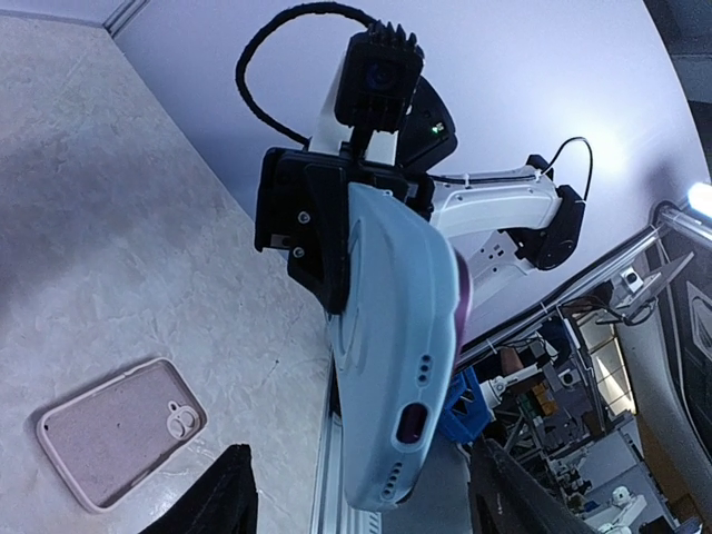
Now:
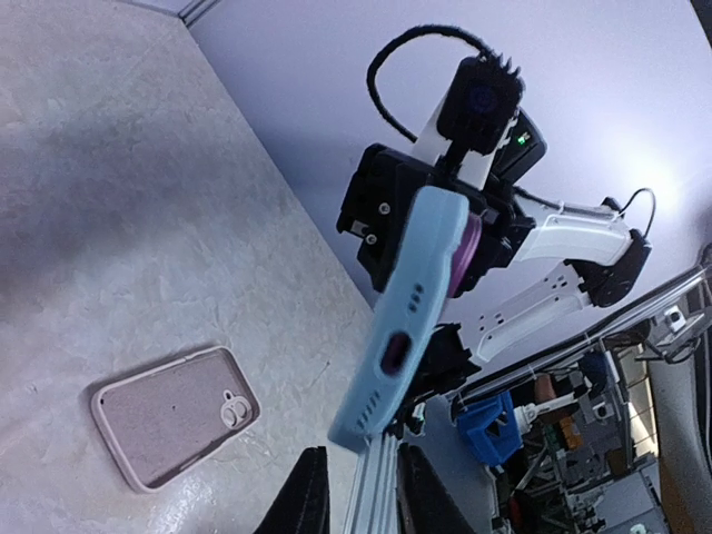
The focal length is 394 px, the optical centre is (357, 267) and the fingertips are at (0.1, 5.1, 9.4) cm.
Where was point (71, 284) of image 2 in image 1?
[6, 314]
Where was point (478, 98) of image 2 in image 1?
[377, 75]
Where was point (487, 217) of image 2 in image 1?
[410, 192]
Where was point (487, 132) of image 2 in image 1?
[393, 110]
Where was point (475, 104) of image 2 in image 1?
[374, 82]
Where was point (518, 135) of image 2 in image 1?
[432, 124]
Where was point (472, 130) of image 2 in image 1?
[375, 111]
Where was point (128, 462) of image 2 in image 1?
[78, 484]
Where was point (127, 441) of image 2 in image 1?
[75, 463]
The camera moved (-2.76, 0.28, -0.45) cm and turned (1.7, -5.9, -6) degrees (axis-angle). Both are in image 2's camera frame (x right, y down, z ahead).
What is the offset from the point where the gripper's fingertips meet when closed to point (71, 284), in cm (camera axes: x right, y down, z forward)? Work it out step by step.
Same point in image 1: (6, 314)
Lens distortion: too large to triangulate
Depth by eye ~ 22.6 cm
Right of the camera ~ -20.1 cm
Down from the camera ~ 1.1 cm
From the fingertips = (right, down, depth) - fingertips = (-20.1, 1.1, 22.6) - (0.1, 5.1, 9.4) = (-20.2, -4.0, 13.2) cm
Between the fingers? no
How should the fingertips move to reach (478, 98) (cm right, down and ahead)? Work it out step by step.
Same point in image 1: (377, 75)
Lens distortion: too large to triangulate
Depth by eye ~ 18.2 cm
Right of the camera ~ 6.2 cm
Down from the camera ~ -8.7 cm
From the fingertips = (right, down, depth) - fingertips = (6.2, -8.7, 18.2) - (0.1, 5.1, 9.4) = (6.1, -13.8, 8.8) cm
Between the fingers? no
